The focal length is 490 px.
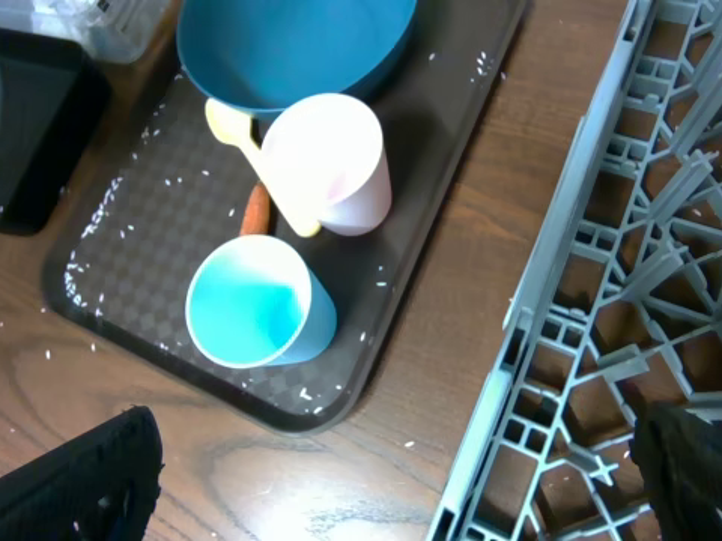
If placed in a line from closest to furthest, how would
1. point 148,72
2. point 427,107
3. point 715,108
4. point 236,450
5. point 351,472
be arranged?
point 715,108 < point 351,472 < point 236,450 < point 427,107 < point 148,72

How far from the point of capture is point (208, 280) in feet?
0.97

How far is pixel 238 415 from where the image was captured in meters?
0.34

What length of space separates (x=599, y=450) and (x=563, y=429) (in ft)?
0.08

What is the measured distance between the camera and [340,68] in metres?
0.41

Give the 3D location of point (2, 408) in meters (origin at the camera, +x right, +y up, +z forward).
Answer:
(-0.288, -0.111, 0.408)

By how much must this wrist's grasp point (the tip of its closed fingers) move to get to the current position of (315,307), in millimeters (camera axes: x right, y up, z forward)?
(-32, 13, 192)

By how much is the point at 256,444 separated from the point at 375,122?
0.760ft

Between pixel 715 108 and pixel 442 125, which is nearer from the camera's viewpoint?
pixel 715 108

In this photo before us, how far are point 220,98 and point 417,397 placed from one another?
0.27m

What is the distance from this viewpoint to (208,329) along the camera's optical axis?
0.963ft

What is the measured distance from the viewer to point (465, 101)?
0.37 meters

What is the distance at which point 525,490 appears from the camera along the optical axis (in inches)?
11.27

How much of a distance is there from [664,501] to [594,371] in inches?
8.84

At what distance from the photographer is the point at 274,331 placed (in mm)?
357

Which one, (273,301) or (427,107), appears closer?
(273,301)

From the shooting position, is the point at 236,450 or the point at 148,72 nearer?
the point at 236,450

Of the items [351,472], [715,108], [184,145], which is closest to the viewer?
[715,108]

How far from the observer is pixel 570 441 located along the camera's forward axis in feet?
0.92

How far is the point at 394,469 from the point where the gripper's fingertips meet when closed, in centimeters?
24.3

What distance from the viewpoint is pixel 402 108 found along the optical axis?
1.267 feet

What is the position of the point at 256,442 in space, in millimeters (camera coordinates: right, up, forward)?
(-73, -120, 346)

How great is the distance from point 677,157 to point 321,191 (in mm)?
241

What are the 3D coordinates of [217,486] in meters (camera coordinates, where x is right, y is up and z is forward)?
(-0.099, -0.150, 0.345)

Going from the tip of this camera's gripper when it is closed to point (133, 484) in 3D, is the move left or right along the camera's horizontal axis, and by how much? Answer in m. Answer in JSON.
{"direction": "left", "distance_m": 0.046}

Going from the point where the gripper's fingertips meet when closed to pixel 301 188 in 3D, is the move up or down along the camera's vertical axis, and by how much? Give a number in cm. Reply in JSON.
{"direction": "up", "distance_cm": 8.9}

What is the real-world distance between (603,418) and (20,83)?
606mm
